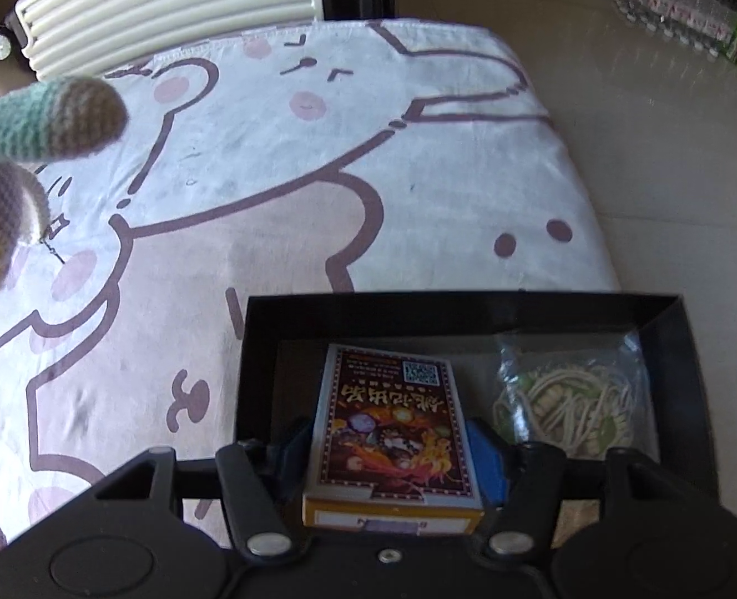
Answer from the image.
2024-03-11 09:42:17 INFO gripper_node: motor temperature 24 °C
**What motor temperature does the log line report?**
The log line reports a motor temperature of 24 °C.

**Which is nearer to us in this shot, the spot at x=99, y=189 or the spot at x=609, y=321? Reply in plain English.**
Going with the spot at x=609, y=321.

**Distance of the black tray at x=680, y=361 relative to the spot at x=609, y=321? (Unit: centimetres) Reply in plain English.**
~4.5 cm

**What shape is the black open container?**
The black open container is rectangular.

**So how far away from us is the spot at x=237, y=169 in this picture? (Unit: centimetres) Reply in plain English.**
Estimated at 26.1 cm.

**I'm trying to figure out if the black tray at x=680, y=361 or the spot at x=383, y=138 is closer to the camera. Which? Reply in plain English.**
It's the black tray at x=680, y=361.

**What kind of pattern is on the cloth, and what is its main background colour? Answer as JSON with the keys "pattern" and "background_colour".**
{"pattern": "cartoon animals", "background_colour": "white"}

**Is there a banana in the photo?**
No, there is no banana in the photo.

